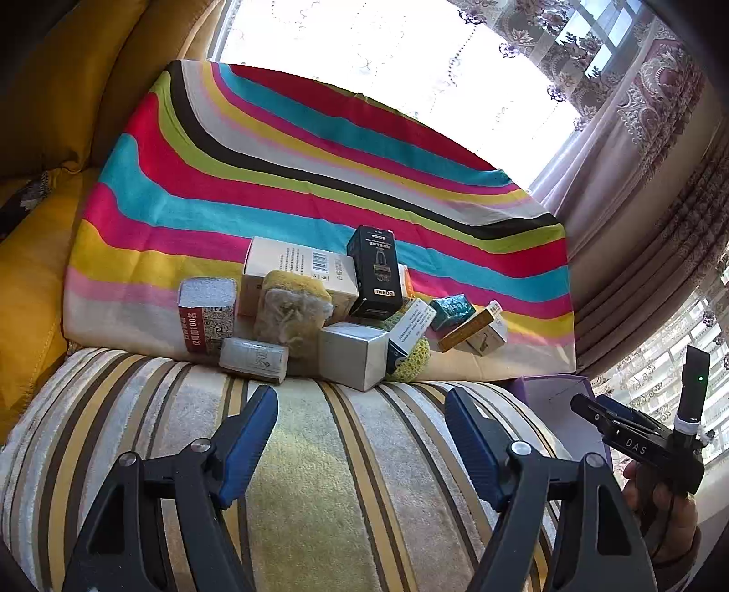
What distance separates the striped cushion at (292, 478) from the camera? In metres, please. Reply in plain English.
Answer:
Its depth is about 0.112 metres.
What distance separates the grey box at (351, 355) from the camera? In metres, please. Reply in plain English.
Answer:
Its depth is about 0.201 metres.
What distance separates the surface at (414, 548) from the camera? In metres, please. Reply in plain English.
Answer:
Its depth is about 0.092 metres.
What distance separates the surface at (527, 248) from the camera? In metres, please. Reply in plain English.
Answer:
Its depth is about 0.560 metres.
